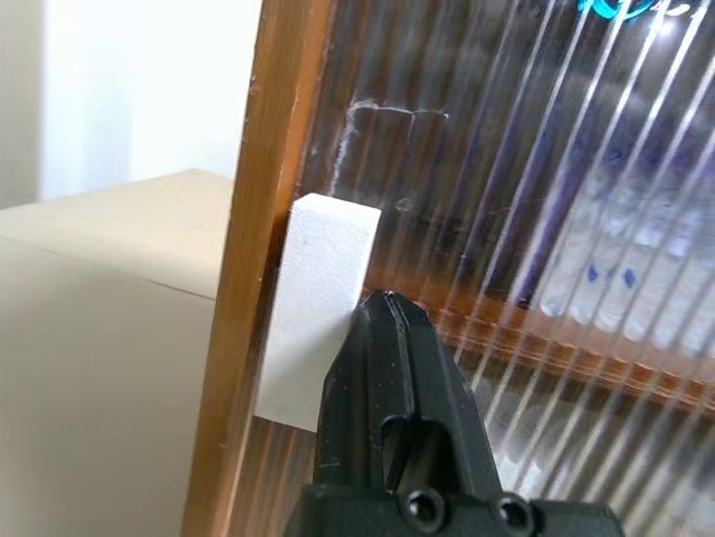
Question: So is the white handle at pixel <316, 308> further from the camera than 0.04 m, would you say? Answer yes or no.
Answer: yes

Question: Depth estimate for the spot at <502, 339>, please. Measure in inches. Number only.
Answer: 4.5

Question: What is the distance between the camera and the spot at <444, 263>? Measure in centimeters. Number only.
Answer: 10.9

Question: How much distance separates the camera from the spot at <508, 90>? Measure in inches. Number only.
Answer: 3.8

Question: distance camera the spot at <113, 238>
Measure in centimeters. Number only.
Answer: 41.2

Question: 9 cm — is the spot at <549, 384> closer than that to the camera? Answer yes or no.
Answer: no

